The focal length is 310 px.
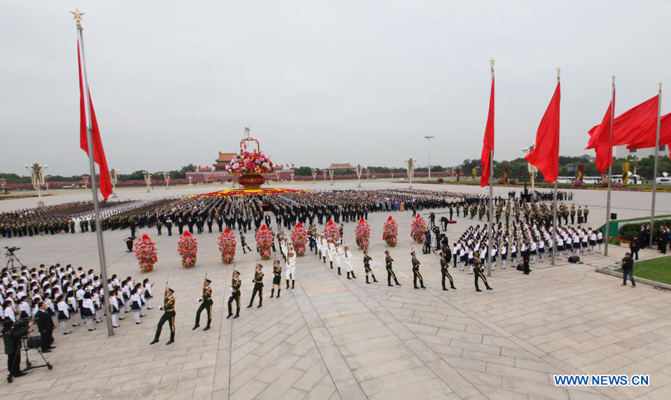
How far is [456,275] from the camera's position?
10.9 m

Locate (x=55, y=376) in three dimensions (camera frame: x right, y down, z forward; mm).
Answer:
(-5223, 3297, 5695)

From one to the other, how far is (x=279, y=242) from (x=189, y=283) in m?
4.44

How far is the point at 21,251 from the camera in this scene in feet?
56.8

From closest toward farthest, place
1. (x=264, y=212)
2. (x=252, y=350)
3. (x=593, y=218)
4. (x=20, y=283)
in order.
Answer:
(x=252, y=350) < (x=20, y=283) < (x=593, y=218) < (x=264, y=212)

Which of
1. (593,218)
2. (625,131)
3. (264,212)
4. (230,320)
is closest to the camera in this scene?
(230,320)

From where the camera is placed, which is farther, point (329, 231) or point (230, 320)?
point (329, 231)

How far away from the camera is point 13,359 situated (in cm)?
561

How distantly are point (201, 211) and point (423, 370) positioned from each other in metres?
24.2

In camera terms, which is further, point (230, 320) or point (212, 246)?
point (212, 246)

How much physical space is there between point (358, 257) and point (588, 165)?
8842 cm

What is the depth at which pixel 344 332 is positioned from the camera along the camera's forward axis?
650cm

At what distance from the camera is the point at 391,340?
6.10 meters

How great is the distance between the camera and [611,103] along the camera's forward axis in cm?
1168

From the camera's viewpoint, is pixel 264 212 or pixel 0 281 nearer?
pixel 0 281

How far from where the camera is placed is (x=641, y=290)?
8.91 metres

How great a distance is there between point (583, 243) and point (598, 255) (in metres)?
0.74

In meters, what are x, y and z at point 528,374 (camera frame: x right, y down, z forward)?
(3.24, 2.93, 5.13)

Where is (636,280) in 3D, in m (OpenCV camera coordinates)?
(9.50, 2.54, 9.64)

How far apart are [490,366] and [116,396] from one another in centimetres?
636

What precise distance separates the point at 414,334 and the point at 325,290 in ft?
11.4

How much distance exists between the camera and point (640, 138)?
1248 centimetres

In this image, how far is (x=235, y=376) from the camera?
5438 mm
